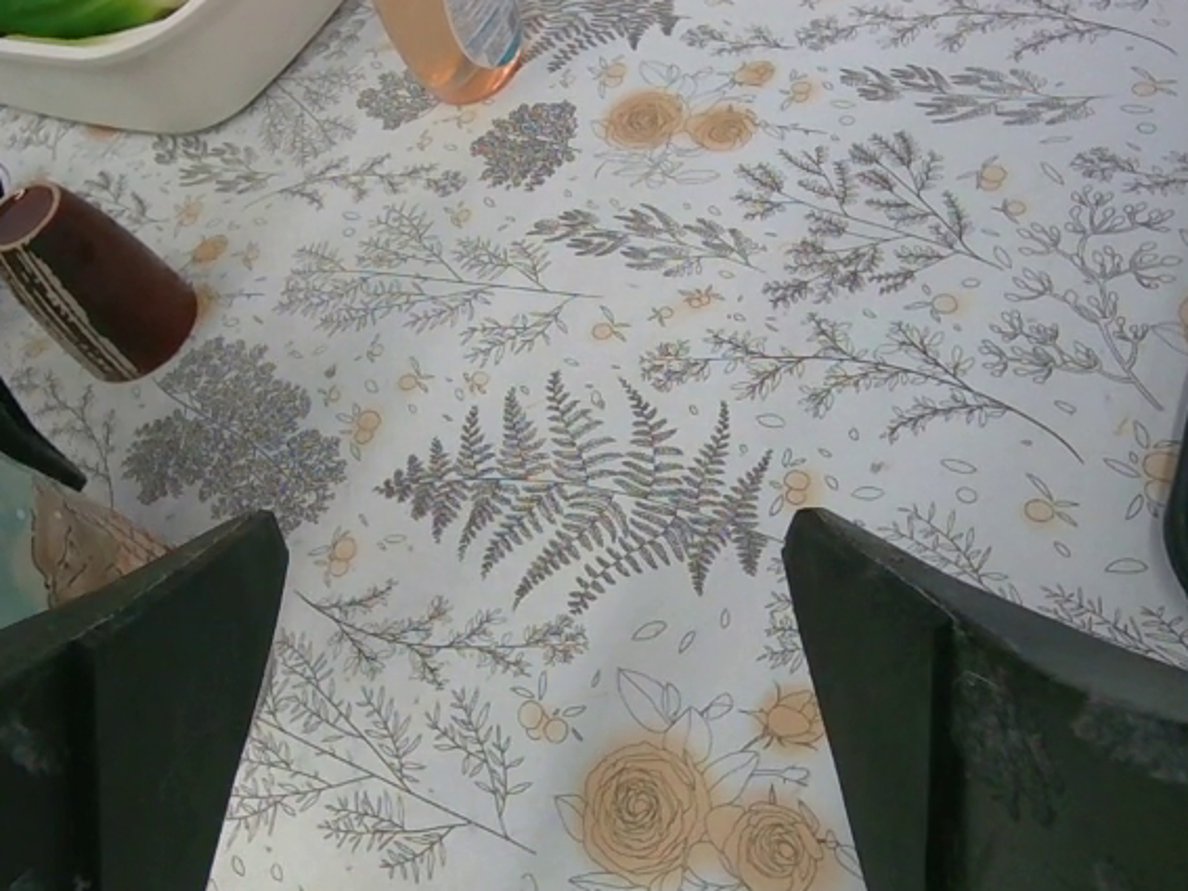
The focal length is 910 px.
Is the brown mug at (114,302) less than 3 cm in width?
No
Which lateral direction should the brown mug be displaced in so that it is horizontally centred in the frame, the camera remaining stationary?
Right
